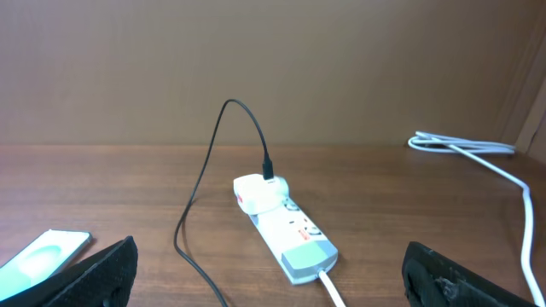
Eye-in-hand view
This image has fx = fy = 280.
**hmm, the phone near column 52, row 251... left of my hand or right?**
left

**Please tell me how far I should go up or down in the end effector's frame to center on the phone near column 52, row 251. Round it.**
18cm down

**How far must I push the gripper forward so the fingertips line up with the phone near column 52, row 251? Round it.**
18cm

